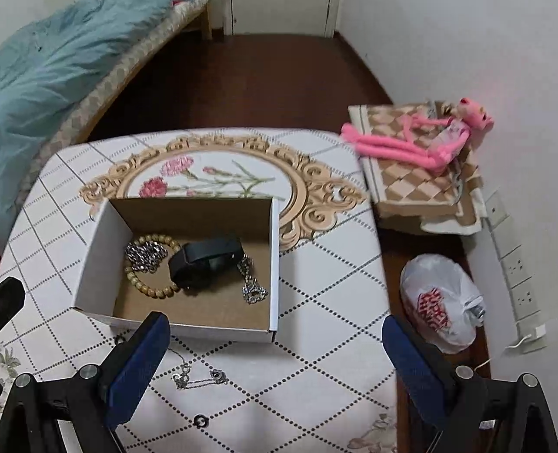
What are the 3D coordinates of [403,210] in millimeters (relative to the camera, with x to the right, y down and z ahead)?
(313, -42, 626)

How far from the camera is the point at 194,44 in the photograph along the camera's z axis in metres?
1.730

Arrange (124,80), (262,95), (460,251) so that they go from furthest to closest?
1. (262,95)
2. (460,251)
3. (124,80)

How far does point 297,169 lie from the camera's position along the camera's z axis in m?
0.358

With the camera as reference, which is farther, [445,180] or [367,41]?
[367,41]

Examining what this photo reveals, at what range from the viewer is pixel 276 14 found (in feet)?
5.577

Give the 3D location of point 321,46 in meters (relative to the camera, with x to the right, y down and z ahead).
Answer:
(0.335, -1.414, 1.740)

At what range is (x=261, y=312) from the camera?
0.252m

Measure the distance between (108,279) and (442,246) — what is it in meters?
0.936

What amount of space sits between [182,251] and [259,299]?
0.088 meters

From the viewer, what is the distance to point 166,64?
150.5 cm

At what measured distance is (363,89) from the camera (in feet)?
4.487

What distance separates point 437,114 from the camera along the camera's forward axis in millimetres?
740

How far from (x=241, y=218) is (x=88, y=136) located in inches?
24.85

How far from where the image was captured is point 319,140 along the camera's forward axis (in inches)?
15.46

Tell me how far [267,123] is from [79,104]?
0.789 metres

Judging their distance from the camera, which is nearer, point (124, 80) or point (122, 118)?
point (124, 80)

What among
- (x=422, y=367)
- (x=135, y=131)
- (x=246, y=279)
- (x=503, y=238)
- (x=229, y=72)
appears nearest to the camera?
(x=422, y=367)

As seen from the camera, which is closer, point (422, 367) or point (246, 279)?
point (422, 367)

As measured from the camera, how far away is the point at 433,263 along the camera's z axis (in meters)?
0.661

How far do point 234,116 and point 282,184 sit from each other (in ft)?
3.083

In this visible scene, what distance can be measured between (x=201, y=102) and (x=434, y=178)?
1.094 meters

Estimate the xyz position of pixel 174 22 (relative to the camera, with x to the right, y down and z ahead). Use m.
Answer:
(-0.492, -0.988, 0.934)
